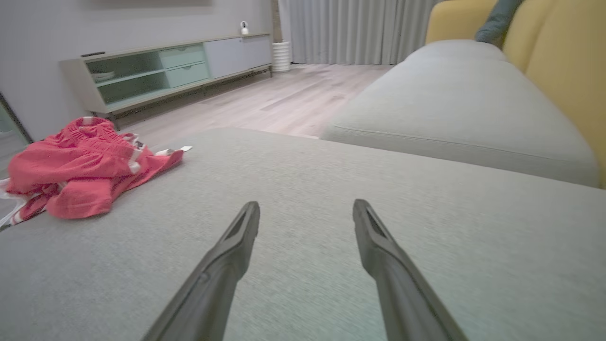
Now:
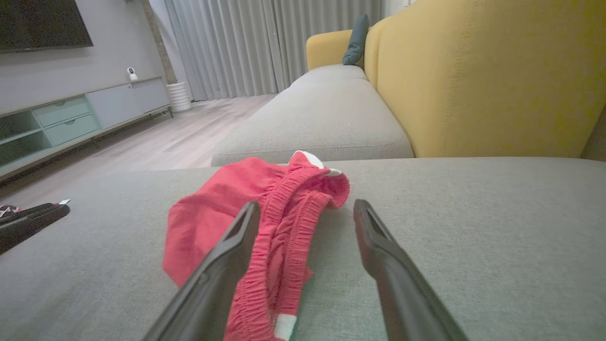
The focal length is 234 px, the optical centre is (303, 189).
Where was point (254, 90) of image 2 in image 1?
[356, 59]
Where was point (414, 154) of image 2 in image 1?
[600, 182]
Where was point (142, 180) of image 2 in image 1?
[261, 142]
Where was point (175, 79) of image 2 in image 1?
[281, 38]
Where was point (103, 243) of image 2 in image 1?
[230, 214]
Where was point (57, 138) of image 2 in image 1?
[175, 80]
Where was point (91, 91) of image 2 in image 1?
[208, 40]
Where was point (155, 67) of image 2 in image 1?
[266, 24]
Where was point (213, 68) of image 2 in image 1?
[319, 30]
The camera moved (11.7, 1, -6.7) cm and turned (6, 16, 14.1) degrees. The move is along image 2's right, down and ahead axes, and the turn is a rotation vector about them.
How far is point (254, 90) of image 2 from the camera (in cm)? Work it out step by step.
Same point in image 1: (356, 59)
Lens distortion: small
With the camera's turn undone = (356, 59) rotated by (-6, -16, -14.1) degrees = (261, 89)
Parallax in x = 261 - 254 = 7 px, too small to triangulate
Depth by eye ≈ 370.0 cm
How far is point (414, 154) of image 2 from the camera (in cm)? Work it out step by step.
Same point in image 1: (600, 182)
Lens distortion: too large to triangulate
Depth by eye ≈ 61.8 cm
